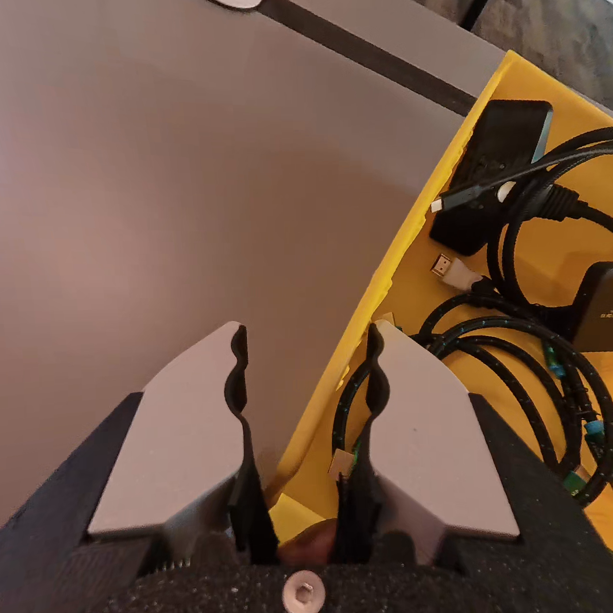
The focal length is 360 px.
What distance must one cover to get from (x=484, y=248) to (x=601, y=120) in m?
0.100

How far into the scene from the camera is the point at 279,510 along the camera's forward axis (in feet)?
0.521

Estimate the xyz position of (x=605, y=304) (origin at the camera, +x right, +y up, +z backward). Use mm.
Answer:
(186, -1, -221)

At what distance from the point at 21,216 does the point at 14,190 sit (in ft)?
0.060

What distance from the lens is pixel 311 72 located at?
355 mm

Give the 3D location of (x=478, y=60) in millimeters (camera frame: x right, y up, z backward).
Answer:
(209, 290, -470)

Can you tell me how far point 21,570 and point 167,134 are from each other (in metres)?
0.271

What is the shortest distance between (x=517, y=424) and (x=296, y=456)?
0.183 meters

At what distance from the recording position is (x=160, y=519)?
5.9cm

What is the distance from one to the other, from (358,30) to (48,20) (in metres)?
0.288

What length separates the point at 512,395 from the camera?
23.0cm

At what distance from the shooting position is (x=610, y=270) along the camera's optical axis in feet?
0.701

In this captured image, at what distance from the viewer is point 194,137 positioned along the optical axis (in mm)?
272

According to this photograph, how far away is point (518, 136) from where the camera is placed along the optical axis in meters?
0.228

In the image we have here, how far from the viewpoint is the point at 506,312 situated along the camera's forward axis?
9.71 inches

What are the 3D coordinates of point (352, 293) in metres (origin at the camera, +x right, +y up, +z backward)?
(0.032, 0.006, -0.243)

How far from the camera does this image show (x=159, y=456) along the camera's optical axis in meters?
0.071

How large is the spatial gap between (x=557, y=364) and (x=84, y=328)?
293mm
